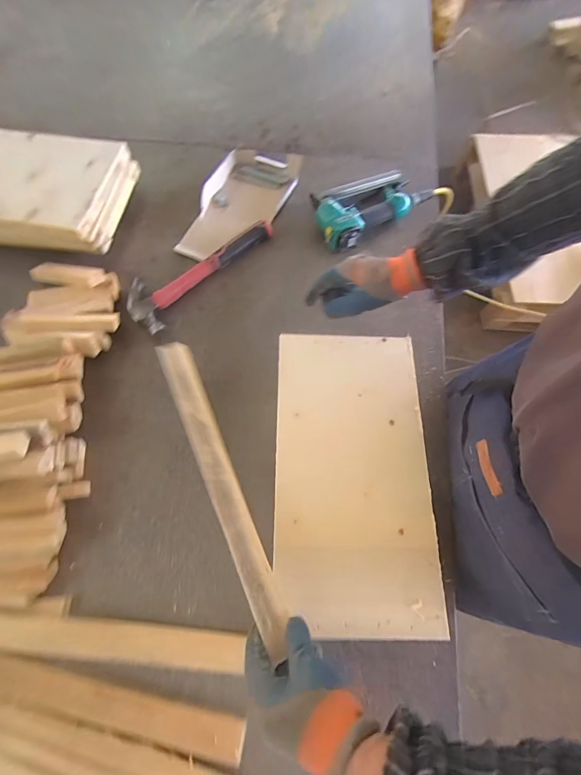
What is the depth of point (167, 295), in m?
0.67
